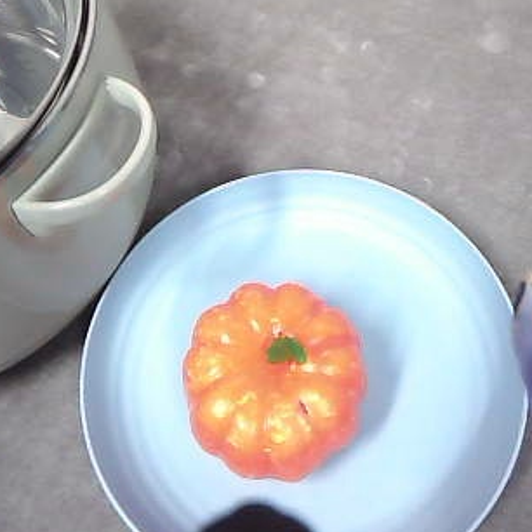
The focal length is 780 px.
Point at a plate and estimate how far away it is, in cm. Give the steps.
Location: (421, 475)
Endpoints: (303, 171), (303, 520)
Size in pixels = 520 - 171 = 349 px
True size ~ 16.3 cm
Distance = focal length * true size / size in pixels = 780 * 16.3 / 349 = 36.4 cm
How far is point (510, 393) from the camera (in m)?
0.341
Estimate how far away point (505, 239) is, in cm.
39.9
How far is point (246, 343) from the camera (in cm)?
32.3
